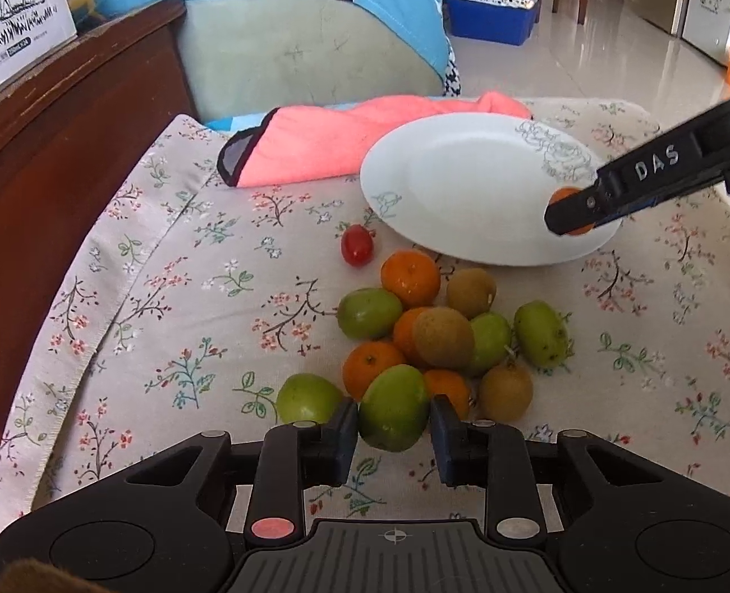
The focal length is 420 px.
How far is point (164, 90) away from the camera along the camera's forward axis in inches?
15.34

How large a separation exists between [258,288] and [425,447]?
0.15 metres

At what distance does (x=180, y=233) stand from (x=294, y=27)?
0.881 feet

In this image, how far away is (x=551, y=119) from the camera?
386 mm

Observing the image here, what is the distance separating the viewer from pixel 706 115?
3.73 inches

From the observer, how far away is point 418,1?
0.37m

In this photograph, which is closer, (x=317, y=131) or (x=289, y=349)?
(x=289, y=349)

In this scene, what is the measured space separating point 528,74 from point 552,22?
3.263 ft

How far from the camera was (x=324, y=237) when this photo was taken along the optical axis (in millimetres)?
292

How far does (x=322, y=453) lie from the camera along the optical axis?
0.10 metres

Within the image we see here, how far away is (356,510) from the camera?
0.567 ft

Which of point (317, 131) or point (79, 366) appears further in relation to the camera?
point (317, 131)

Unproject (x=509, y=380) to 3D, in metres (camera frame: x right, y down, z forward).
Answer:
(0.065, 0.038, 0.181)

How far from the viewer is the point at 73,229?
27.5cm

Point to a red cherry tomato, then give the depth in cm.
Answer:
(356, 244), 26.1 cm

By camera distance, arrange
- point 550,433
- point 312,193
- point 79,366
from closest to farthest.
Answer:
point 550,433, point 79,366, point 312,193

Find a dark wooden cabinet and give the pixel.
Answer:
(32, 187)

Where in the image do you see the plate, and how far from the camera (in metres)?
(469,187), 0.304 metres

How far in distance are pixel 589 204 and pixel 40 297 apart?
14.13 inches

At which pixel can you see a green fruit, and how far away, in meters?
[394,412], 0.135 meters

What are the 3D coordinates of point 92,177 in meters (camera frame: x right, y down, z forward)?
(-0.235, -0.102, 0.294)
